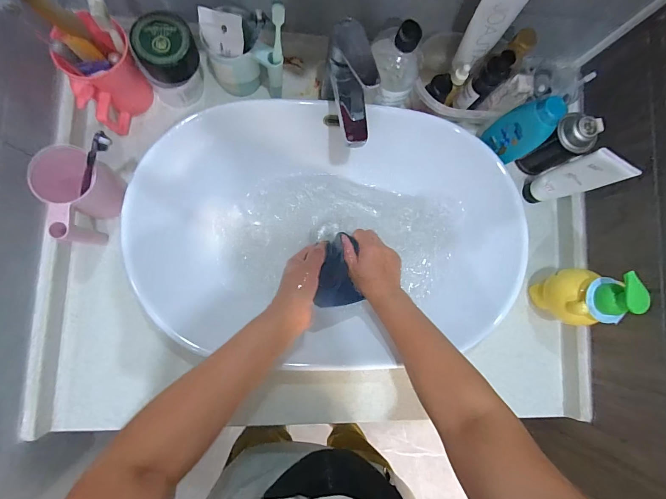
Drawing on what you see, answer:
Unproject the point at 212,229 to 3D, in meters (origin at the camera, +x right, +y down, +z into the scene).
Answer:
(-0.194, -0.032, 0.540)

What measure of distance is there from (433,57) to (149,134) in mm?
475

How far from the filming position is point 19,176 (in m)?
0.408

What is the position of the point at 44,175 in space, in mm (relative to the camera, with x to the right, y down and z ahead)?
(-351, -91, 409)

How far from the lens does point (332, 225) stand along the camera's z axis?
0.597m

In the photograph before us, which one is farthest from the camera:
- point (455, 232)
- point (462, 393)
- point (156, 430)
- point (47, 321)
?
point (455, 232)

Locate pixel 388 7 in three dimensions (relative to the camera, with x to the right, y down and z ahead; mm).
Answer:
(80, -350, 486)

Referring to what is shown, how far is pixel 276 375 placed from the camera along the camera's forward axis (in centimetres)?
51.2

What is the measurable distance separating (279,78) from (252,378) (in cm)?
40.9

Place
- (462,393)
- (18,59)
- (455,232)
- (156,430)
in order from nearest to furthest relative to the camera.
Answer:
(156,430)
(462,393)
(18,59)
(455,232)

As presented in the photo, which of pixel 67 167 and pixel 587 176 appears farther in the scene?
pixel 587 176

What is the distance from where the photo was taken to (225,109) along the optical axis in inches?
19.67

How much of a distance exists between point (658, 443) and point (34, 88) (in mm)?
916

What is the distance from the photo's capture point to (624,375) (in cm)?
48.0

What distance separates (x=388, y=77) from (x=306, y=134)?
0.160 metres

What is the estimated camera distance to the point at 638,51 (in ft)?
1.561

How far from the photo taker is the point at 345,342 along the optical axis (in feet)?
1.717

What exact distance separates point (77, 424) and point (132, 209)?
30.8 cm

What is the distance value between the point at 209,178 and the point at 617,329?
25.56 inches

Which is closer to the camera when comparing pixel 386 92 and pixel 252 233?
pixel 386 92

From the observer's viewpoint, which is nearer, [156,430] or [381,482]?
[156,430]

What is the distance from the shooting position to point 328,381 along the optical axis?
51.0cm

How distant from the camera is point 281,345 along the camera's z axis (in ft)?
1.278
